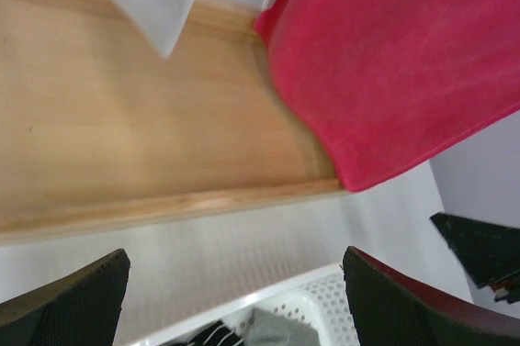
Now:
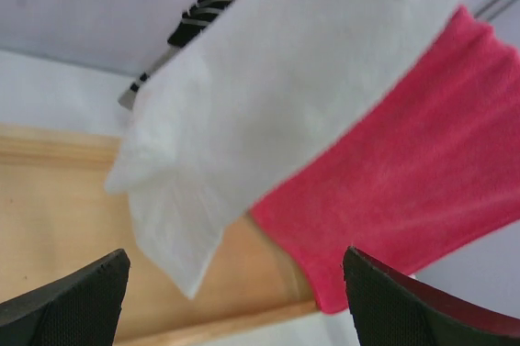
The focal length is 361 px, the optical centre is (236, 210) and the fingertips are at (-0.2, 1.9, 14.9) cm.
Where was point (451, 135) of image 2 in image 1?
out of view
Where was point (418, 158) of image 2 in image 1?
out of view
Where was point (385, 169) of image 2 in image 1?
[445, 14]
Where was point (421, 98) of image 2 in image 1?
out of view
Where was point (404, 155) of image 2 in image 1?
out of view
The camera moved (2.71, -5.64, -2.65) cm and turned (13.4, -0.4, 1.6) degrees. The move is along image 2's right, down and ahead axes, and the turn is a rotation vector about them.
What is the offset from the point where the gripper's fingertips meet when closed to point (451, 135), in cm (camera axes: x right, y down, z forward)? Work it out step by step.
Same point in image 1: out of view, so can't triangulate
Estimated depth ≈ 31.7 cm
Right of the camera ≈ 19.1 cm
Down from the camera ≈ -6.7 cm
From the fingertips = (right, down, depth) - fingertips = (19.1, -6.7, 31.7) - (-0.2, 1.9, 14.9) = (19.3, -8.6, 16.8) cm
Is that point where the fingertips would close? no
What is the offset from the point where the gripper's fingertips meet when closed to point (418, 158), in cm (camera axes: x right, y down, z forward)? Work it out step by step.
Same point in image 1: out of view, so can't triangulate
Estimated depth ≈ 34.1 cm
Right of the camera = (x - centre x) × depth / focal length = (418 - 236) × 34.1 / 361 = 17.2 cm
Down from the camera = (y - centre y) × depth / focal length = (158 - 210) × 34.1 / 361 = -4.9 cm
From the fingertips = (right, down, depth) - fingertips = (17.2, -4.9, 34.1) - (-0.2, 1.9, 14.9) = (17.4, -6.8, 19.2) cm
Is that point where the fingertips would close? no
